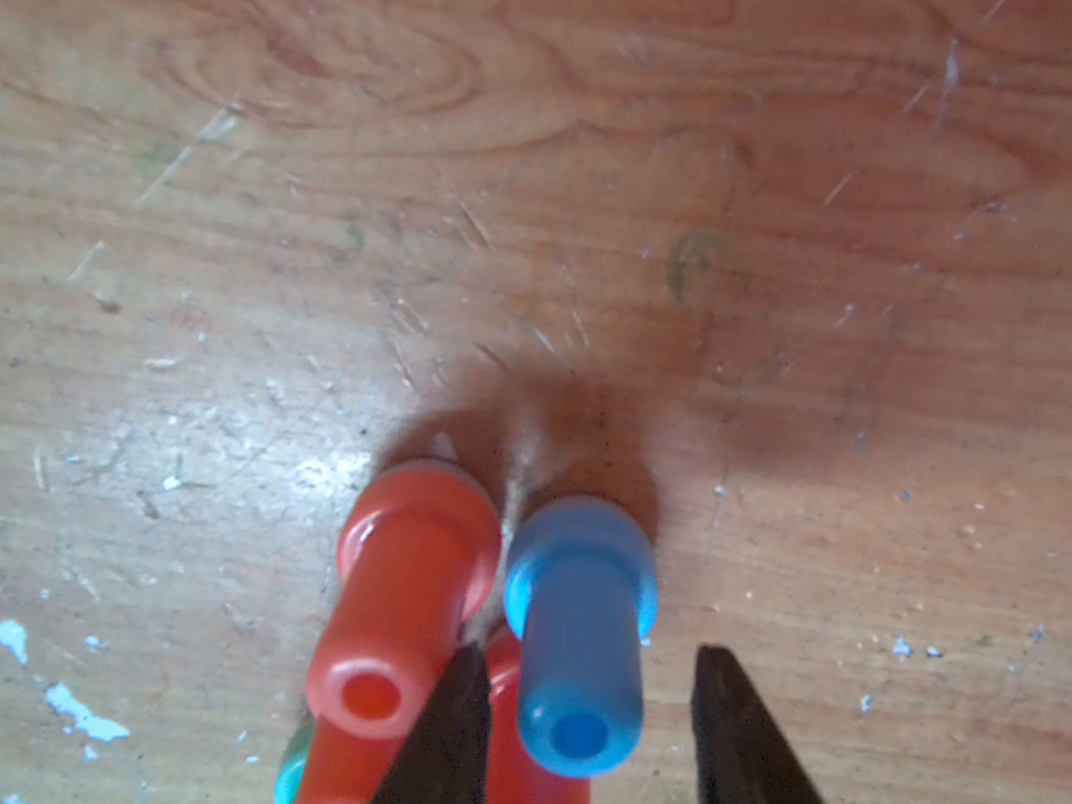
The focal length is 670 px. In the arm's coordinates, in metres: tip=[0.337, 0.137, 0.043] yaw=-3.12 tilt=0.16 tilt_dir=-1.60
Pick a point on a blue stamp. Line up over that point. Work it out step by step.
Blue stamp: at (575, 636)
Going straight down, the gripper lands at: (599, 692)
Gap right in the image ≈ -0.003 m
Gap up in the image ≈ 0.007 m
Image right, in the arm's axes = (cos(yaw), sin(yaw)) = (cos(-3.12), sin(-3.12)) = (-1.000, -0.022)
Image up, in the arm's axes = (-sin(yaw), cos(yaw)) = (0.022, -1.000)
Move = gap right · image right + gap up · image up = -0.003 · (-1.000, -0.022) + 0.007 · (0.022, -1.000) = (0.003, -0.007) m
New position = tip + move = (0.337, 0.137) + (0.003, -0.007) = (0.340, 0.130) m
Length of the move = √(0.003² + (-0.007)²) = 0.008 m
Lined up to begin with (within 0.02 m)? 0.008 < 0.02, so yes
